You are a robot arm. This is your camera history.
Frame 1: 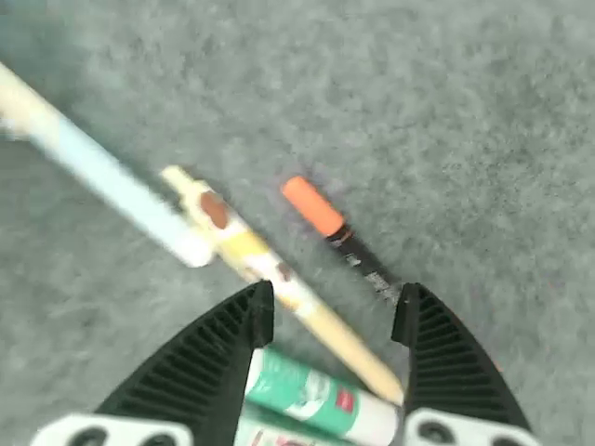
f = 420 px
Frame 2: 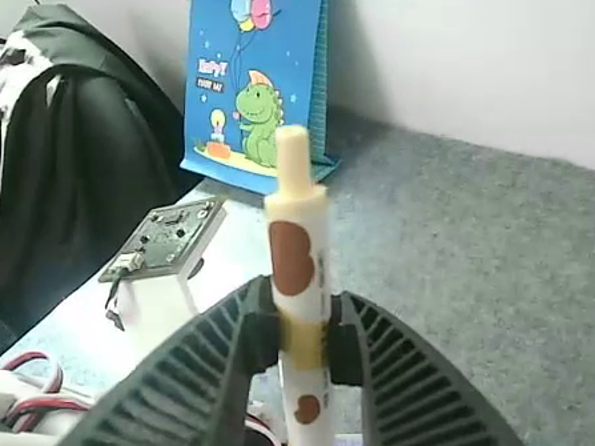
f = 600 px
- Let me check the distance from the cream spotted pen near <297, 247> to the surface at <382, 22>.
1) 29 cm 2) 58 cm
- 2
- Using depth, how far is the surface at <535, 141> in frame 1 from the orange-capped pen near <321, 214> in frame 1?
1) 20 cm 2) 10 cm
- 2
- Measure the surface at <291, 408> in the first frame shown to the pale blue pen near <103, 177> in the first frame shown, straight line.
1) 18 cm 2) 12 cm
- 2
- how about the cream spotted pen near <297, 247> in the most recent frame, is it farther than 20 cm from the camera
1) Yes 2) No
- 2
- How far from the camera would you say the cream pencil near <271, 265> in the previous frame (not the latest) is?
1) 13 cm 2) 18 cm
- 2
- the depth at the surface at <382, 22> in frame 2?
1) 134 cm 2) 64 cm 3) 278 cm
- 2
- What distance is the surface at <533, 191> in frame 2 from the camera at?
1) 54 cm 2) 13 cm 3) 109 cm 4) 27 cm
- 1
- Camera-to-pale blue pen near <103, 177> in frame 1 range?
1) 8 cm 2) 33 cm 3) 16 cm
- 3
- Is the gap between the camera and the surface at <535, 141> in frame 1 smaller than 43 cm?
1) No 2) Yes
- 2
